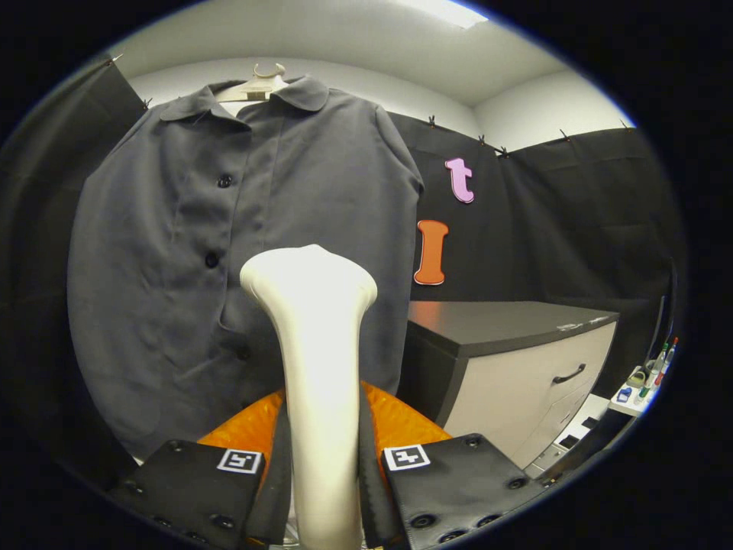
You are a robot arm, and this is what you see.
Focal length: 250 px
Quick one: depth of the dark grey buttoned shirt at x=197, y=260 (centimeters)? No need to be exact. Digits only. 21
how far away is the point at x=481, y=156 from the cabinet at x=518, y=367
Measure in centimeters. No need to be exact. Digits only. 153
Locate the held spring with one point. no held spring visible
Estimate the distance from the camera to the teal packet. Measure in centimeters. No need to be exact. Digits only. not in view
